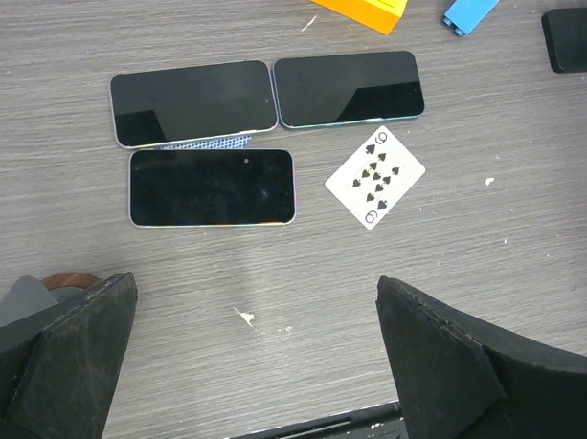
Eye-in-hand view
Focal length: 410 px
If something is placed just left of the card at pixel [379, 172] in the picture, is it on the side of the card at pixel [379, 172] that faces the phone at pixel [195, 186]?
yes
From the camera's view, would pushing the card at pixel [379, 172] on its left side make it slide toward the phone?
no
